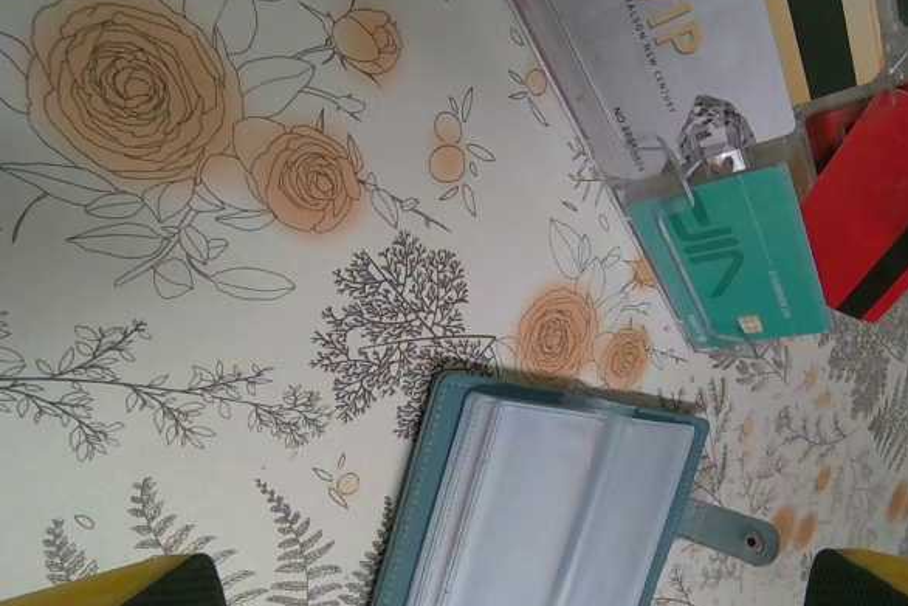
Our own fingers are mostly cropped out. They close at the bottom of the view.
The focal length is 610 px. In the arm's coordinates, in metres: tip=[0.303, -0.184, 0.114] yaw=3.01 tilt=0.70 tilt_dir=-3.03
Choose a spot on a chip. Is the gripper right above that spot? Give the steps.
Chip: pixel (750, 324)
Where the gripper would land: (285, 406)
Error right in the image ≈ 0.185 m
Error up in the image ≈ -0.001 m
Image right, in the arm's axes = (cos(yaw), sin(yaw)) = (cos(3.01), sin(3.01)) = (-0.991, 0.131)
Image up, in the arm's axes = (-sin(yaw), cos(yaw)) = (-0.131, -0.991)
Move = error right * image right + error up * image up = 0.185 * (-0.991, 0.131) + (-0.001) * (-0.131, -0.991) = (-0.183, 0.025) m
New position = tip + move = (0.303, -0.184) + (-0.183, 0.025) = (0.120, -0.159) m
Length of the move = sqrt((-0.183)^2 + 0.025^2) = 0.185 m
Lined up (within 0.02 m)? 0.185 >= 0.02, so no
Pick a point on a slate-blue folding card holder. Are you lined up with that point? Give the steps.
Slate-blue folding card holder: pixel (543, 529)
Where the gripper would land: (285, 406)
Error right in the image ≈ 0.084 m
Error up in the image ≈ -0.066 m
Image right, in the arm's axes = (cos(yaw), sin(yaw)) = (cos(3.01), sin(3.01)) = (-0.991, 0.131)
Image up, in the arm's axes = (-sin(yaw), cos(yaw)) = (-0.131, -0.991)
Move = error right * image right + error up * image up = 0.084 * (-0.991, 0.131) + (-0.066) * (-0.131, -0.991) = (-0.075, 0.076) m
New position = tip + move = (0.303, -0.184) + (-0.075, 0.076) = (0.228, -0.108) m
Length of the move = sqrt((-0.075)^2 + 0.076^2) = 0.107 m
Lined up (within 0.02 m)? 0.107 >= 0.02, so no
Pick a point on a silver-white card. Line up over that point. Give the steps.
Silver-white card: pixel (682, 64)
Where the gripper would land: (285, 406)
Error right in the image ≈ 0.114 m
Error up in the image ≈ 0.092 m
Image right, in the arm's axes = (cos(yaw), sin(yaw)) = (cos(3.01), sin(3.01)) = (-0.991, 0.131)
Image up, in the arm's axes = (-sin(yaw), cos(yaw)) = (-0.131, -0.991)
Move = error right * image right + error up * image up = 0.114 * (-0.991, 0.131) + 0.092 * (-0.131, -0.991) = (-0.125, -0.076) m
New position = tip + move = (0.303, -0.184) + (-0.125, -0.076) = (0.178, -0.260) m
Length of the move = sqrt((-0.125)^2 + (-0.076)^2) = 0.146 m
Lined up before moving (within 0.02 m)? 0.146 >= 0.02, so no
